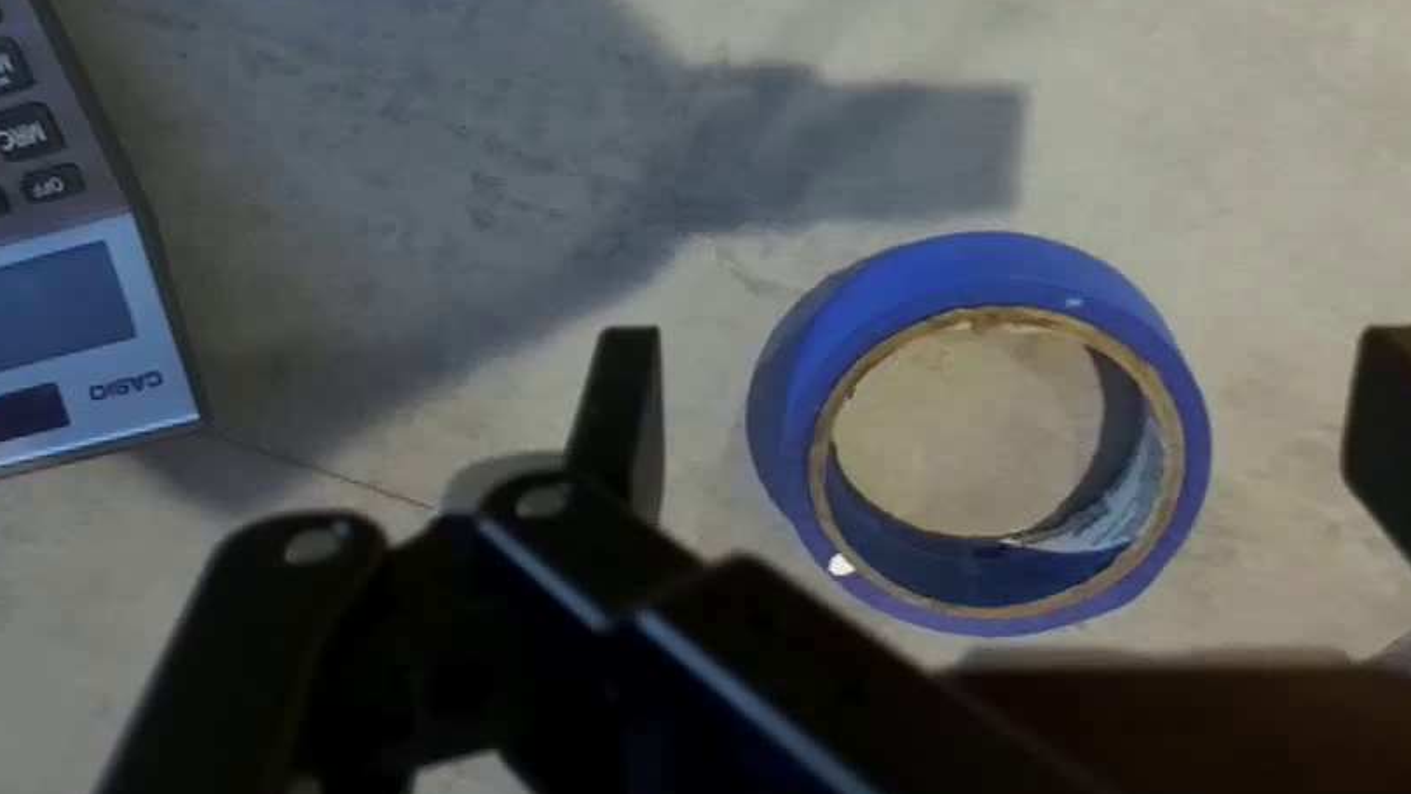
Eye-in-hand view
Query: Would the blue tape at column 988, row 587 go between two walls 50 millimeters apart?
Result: No
